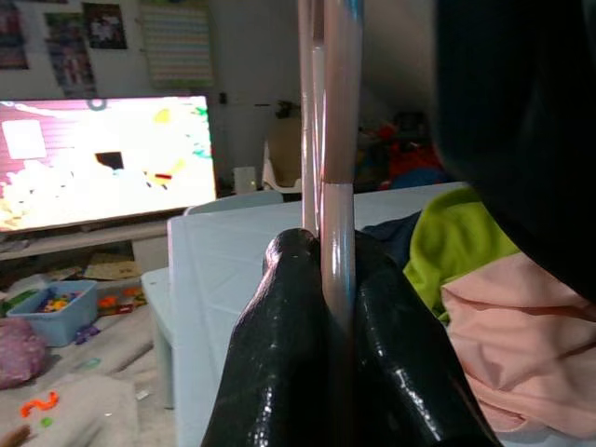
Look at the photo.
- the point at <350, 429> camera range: 64 millimeters.
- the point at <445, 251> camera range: 344 millimeters.
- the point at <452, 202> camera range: 381 millimeters.
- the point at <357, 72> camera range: 71 millimeters.
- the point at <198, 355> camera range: 296 millimeters.
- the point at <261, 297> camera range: 69 millimeters.
